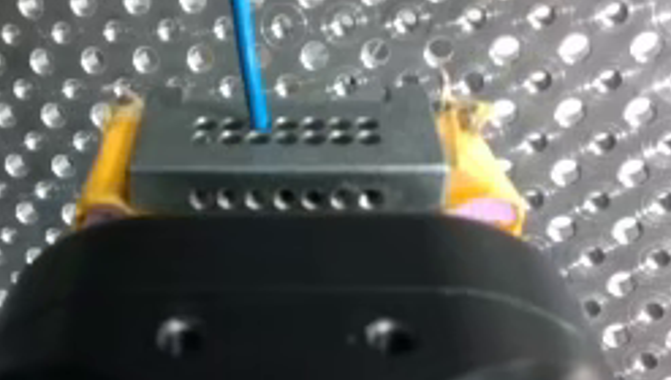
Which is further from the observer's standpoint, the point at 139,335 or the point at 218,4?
the point at 218,4

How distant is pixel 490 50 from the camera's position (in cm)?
26.1

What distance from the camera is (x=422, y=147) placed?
0.12 meters

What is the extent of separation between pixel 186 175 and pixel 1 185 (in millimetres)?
228

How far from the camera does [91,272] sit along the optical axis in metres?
0.08

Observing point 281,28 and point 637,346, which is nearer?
point 281,28

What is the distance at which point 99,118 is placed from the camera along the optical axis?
29.4 cm

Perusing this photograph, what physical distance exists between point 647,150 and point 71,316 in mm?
225

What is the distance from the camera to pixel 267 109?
128 millimetres

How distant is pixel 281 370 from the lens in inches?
2.90

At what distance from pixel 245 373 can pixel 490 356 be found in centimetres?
2.3

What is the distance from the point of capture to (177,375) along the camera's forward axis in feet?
0.24

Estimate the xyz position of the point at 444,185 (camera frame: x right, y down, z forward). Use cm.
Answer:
(1.6, -0.1, 12.0)

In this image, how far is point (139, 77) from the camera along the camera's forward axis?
0.926 ft

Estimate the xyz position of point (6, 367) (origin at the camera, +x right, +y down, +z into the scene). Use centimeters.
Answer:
(-3.1, 1.7, 7.5)

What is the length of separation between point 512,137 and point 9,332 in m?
0.21

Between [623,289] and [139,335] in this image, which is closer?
[139,335]

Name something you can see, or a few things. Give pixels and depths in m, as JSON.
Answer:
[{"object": "grey connector", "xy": [283, 161], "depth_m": 0.118}]
